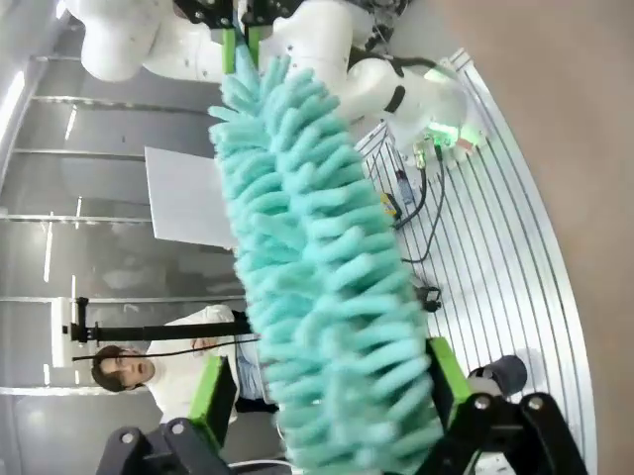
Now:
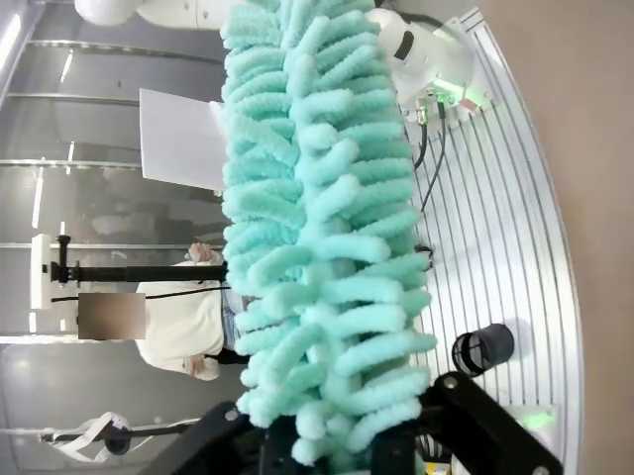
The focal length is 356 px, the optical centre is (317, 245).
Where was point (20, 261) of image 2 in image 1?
[33, 316]
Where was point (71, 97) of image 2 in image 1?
[77, 153]
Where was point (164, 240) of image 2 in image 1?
[176, 293]
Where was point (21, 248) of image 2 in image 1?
[33, 302]
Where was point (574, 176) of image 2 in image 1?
[569, 206]
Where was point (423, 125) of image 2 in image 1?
[422, 169]
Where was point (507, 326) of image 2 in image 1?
[519, 356]
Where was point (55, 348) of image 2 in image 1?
[71, 400]
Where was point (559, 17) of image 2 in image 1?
[542, 49]
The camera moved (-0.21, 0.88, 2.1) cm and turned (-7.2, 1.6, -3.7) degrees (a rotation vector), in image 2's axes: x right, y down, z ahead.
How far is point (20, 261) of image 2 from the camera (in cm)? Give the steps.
Match in image 1: (33, 316)
Lens distortion: too large to triangulate
Depth ≈ 183.5 cm
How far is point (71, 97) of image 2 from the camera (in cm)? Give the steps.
Match in image 1: (77, 153)
Lens distortion: too large to triangulate
Depth ≈ 229.2 cm
